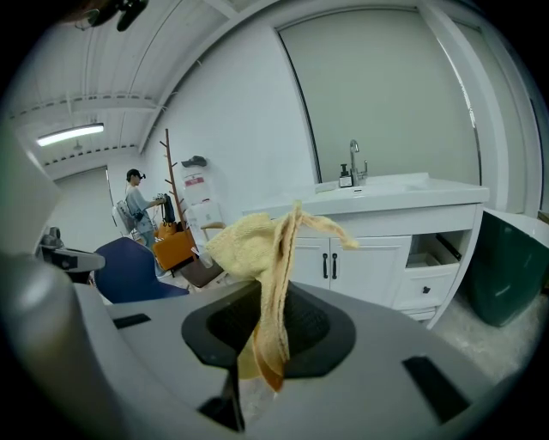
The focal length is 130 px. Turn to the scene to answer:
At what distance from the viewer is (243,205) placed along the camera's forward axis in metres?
1.230

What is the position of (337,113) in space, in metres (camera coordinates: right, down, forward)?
(0.474, -0.780, 0.748)

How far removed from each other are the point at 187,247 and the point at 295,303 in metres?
2.112

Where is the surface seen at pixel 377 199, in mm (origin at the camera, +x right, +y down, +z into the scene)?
(306, -55, 323)

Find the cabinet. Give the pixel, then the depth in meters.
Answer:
(377, 258), 0.388 meters

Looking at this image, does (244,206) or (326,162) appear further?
(244,206)

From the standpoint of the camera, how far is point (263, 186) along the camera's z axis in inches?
41.93

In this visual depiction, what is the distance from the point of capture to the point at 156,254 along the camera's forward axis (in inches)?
52.94

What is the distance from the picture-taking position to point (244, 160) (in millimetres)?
1076

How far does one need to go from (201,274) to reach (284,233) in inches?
36.53

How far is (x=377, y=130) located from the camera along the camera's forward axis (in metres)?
0.659

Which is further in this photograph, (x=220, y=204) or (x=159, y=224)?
(x=159, y=224)

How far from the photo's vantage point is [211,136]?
117.0cm

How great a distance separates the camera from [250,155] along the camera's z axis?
1.032 metres

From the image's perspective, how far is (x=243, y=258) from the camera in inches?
4.15

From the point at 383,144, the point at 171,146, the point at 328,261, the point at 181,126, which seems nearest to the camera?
the point at 328,261

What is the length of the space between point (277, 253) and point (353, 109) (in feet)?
3.789

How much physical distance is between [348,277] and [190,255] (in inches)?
80.58
